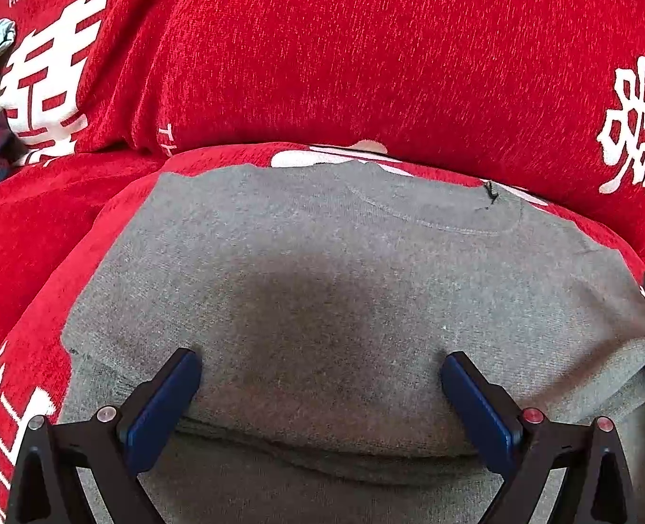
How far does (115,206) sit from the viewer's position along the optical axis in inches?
8.82

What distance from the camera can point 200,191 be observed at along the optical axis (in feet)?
0.640

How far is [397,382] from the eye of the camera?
0.358ft

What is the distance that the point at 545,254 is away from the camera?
0.593 ft

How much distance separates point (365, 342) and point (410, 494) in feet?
0.225

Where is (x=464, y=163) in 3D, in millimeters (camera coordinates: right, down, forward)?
(149, -104, 270)

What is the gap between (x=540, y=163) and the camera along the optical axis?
0.235 metres

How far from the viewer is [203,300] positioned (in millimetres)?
123

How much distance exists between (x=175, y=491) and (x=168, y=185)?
19.7 centimetres

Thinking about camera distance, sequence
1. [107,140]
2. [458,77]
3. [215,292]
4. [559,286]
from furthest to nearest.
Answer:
[107,140]
[458,77]
[559,286]
[215,292]

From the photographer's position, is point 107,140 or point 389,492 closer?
point 389,492

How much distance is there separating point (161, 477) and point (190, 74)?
328 mm

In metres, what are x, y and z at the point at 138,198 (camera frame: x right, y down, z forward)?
(-0.165, -0.058, 0.221)

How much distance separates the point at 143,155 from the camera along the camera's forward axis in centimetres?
32.6

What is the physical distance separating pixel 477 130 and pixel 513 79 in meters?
0.067

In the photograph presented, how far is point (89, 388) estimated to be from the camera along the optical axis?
85mm

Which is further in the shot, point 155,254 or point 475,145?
point 475,145
